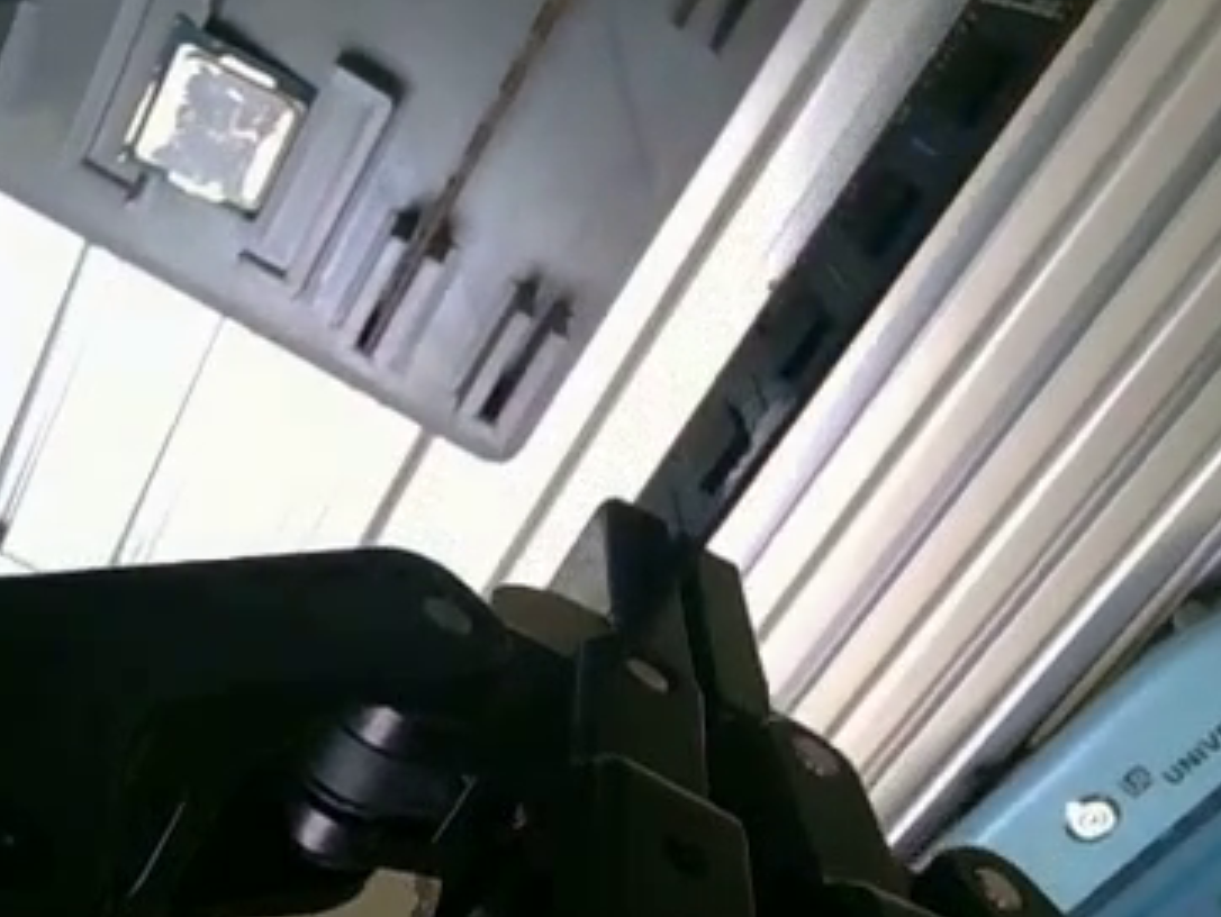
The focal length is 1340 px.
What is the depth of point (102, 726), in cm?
8.2
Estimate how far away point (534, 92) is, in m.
0.33
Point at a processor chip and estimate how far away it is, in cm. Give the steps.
Position in the image: (214, 133)
Opposite edges: (183, 192), (248, 62)
Apparent span = √((248 − 183)² + (192 − 62)²) = 145 px
True span ≈ 3.5 cm
Depth = focal length × true span ÷ apparent span = 1340 × 3.5 ÷ 145 = 32.3 cm
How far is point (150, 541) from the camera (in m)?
0.40
